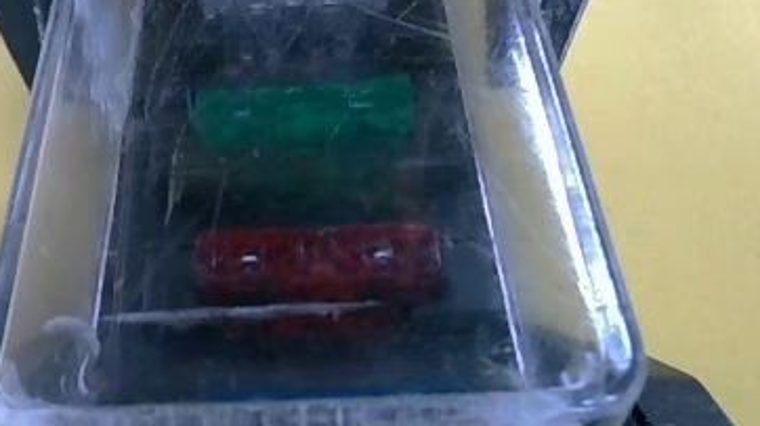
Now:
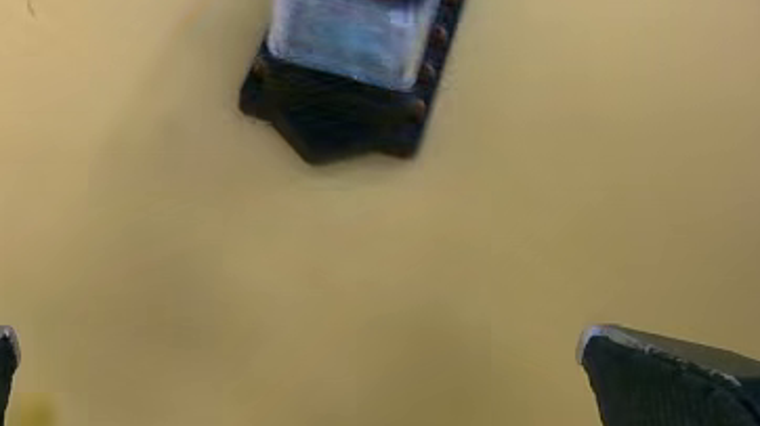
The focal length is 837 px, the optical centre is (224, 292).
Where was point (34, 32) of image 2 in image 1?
out of view
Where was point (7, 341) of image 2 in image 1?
on the gripper
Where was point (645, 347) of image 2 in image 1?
on the gripper
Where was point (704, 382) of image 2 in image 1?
on the gripper
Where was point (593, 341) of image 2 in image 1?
on the gripper
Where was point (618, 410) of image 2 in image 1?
on the gripper
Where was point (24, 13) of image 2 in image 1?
out of view
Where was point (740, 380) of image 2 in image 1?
on the gripper
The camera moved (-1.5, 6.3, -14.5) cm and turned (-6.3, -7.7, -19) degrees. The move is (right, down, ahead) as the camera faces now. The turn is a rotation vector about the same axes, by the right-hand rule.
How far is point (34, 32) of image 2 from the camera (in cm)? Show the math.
In image 1: out of view, so can't triangulate
Depth ≈ 24.9 cm
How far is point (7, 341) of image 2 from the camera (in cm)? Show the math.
In image 1: it moves with the camera, so can't triangulate
Depth ≈ 10.0 cm
